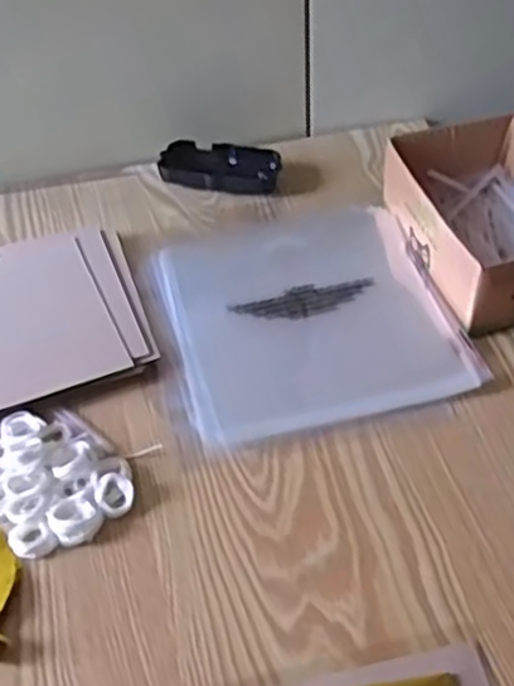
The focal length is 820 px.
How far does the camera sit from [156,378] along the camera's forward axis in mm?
617

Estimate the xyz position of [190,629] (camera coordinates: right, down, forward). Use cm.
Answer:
(-3.9, 16.7, 47.6)

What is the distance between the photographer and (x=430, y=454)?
0.56 m

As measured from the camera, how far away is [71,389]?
0.61 m

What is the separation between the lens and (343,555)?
0.50 m

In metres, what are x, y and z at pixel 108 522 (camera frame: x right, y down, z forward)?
(-0.094, 0.114, 0.525)

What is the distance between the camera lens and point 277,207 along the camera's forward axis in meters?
0.77

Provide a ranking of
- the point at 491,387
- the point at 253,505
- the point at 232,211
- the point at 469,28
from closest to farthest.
the point at 253,505
the point at 491,387
the point at 232,211
the point at 469,28

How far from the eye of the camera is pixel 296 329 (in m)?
0.64

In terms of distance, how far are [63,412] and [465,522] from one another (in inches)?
11.37

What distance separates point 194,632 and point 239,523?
0.249 feet

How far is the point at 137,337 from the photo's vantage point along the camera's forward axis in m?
0.63

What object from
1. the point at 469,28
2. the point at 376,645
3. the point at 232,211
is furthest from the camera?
the point at 469,28

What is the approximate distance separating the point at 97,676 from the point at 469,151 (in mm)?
526

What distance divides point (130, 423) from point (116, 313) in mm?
104

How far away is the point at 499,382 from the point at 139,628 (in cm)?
30.5

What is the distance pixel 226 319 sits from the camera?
650 millimetres

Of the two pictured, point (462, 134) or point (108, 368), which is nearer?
point (108, 368)

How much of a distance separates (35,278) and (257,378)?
0.687 feet

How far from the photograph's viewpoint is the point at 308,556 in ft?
1.65

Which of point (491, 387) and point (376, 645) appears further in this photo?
point (491, 387)

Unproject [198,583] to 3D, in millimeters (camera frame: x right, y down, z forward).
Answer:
(-36, 146, 496)

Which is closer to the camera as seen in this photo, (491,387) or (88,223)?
(491,387)
